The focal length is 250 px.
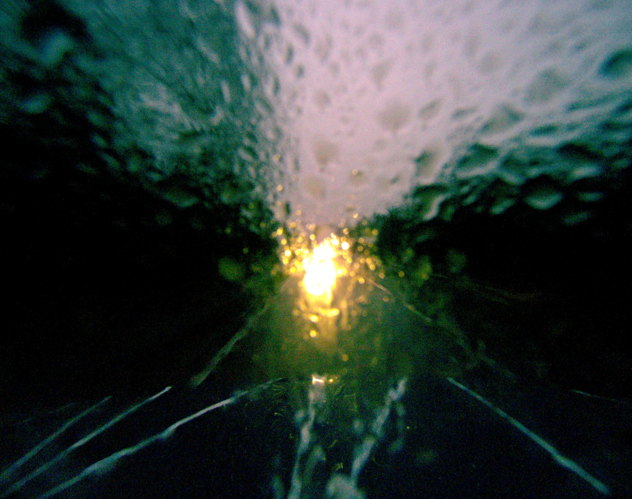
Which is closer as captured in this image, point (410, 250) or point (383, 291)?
point (383, 291)

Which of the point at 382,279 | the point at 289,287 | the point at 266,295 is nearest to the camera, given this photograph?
the point at 266,295

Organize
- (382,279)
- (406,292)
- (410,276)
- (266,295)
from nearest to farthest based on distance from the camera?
(406,292)
(266,295)
(382,279)
(410,276)

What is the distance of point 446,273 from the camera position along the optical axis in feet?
46.7

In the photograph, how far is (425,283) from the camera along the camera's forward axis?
10.9 metres

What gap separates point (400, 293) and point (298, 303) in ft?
11.8

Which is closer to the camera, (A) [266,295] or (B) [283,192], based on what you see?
(A) [266,295]

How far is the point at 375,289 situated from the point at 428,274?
5516 mm

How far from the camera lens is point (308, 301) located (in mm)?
7643

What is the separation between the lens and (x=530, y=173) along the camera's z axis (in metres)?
21.0

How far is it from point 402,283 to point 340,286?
8.60 ft

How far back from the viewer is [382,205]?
51059 millimetres

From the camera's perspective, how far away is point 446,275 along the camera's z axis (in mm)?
13405

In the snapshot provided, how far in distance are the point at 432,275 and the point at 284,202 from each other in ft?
36.7

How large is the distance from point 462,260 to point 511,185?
11.1 m

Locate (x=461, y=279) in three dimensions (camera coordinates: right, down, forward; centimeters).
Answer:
(664, 139, 1150)

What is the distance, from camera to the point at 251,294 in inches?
367

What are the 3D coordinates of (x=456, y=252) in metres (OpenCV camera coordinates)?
(11.54, 0.21, 20.66)

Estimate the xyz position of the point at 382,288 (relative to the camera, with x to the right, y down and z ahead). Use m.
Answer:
(2.56, 1.51, 9.82)

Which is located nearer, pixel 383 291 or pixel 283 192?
pixel 383 291

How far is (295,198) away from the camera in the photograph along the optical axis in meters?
19.7

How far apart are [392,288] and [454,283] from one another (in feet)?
9.84

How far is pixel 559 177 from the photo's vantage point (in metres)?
22.3
